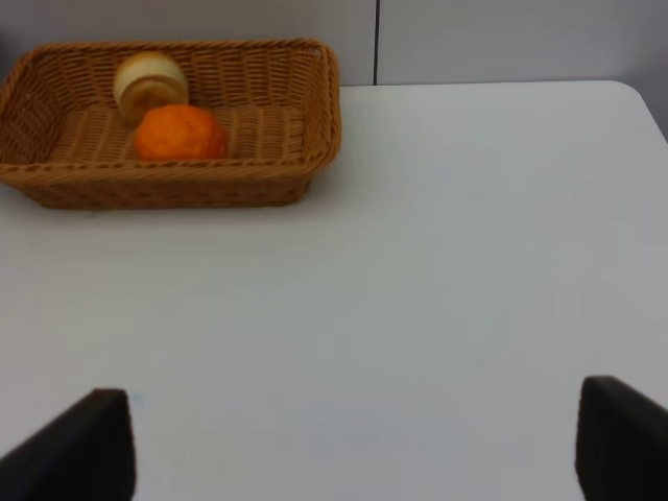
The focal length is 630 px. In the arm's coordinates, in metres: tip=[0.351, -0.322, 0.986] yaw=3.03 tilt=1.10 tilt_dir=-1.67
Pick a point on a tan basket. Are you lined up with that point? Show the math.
Tan basket: at (157, 183)
Going straight down, the gripper lands: below the picture
Offset right in the picture: about -0.148 m
Offset up in the picture: about 0.312 m
Picture right, in the arm's axes = (cos(yaw), sin(yaw)) = (cos(3.03), sin(3.03)) = (-0.994, 0.111)
Picture up, in the arm's axes = (-sin(yaw), cos(yaw)) = (-0.111, -0.994)
Move = offset right * picture right + offset up * picture up = -0.148 * (-0.994, 0.111) + 0.312 * (-0.111, -0.994) = (0.112, -0.327) m
Target = tip + move = (0.351, -0.322) + (0.112, -0.327) = (0.463, -0.649) m
Distance to move = sqrt(0.112^2 + (-0.327)^2) = 0.346 m
Lined up (within 0.02 m)? 0.346 >= 0.02, so no
